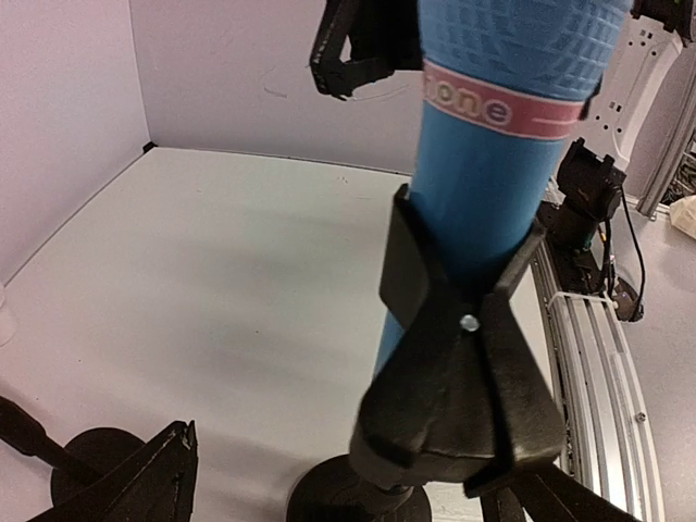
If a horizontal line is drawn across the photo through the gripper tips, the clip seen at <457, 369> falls above it.
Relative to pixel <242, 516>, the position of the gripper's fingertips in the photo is higher.
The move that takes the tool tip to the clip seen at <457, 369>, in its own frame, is 0.022 m right, 0.041 m up and 0.013 m back.
